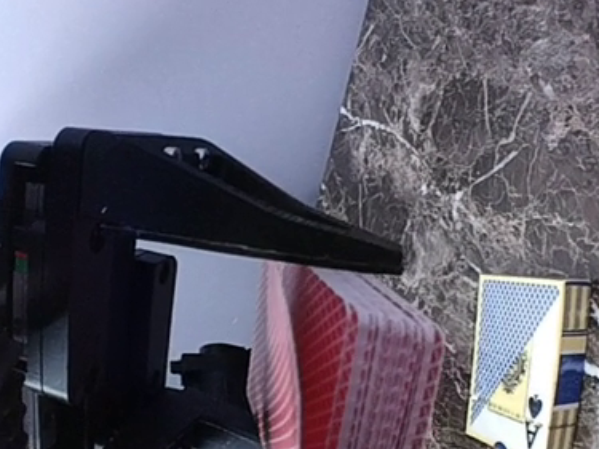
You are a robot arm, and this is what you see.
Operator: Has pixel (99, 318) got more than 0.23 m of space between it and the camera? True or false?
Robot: False.
